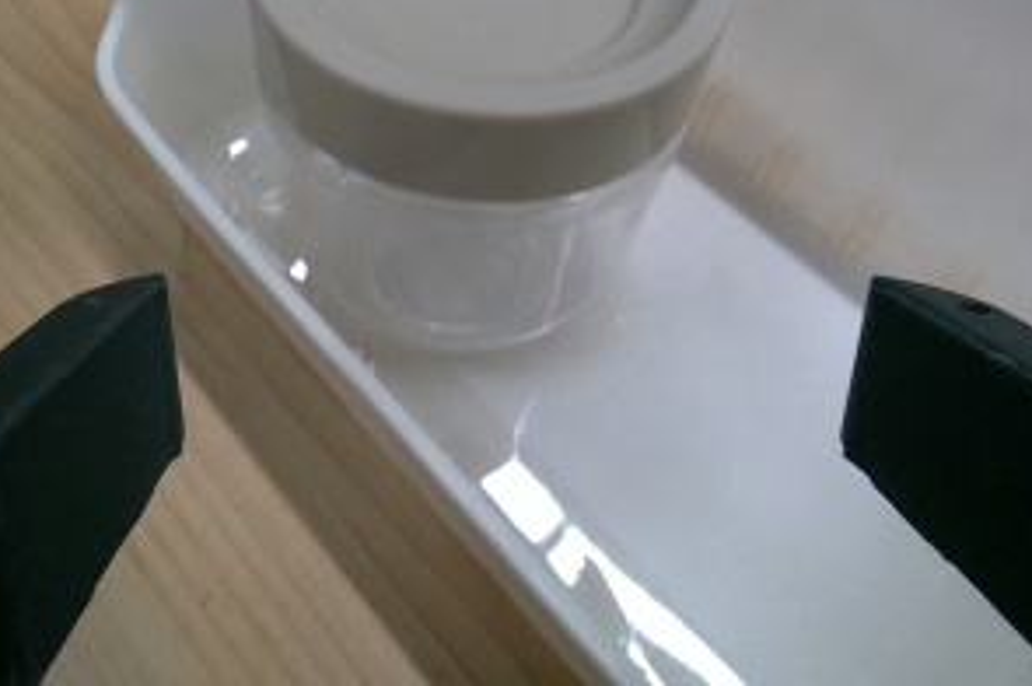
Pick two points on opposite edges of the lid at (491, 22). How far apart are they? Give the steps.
True size ≈ 6.9 cm
Edges: (257, 22), (722, 22)
Apparent size = 722 - 257 = 465 px
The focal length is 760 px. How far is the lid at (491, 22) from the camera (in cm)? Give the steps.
Depth = focal length * true size / apparent size = 760 * 6.9 / 465 = 11.3 cm
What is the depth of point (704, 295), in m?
0.19
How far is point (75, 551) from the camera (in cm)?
6.9
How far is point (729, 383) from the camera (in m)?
0.18
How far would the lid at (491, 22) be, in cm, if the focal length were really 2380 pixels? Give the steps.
Depth = focal length * true size / apparent size = 2380 * 6.9 / 465 = 35.3 cm
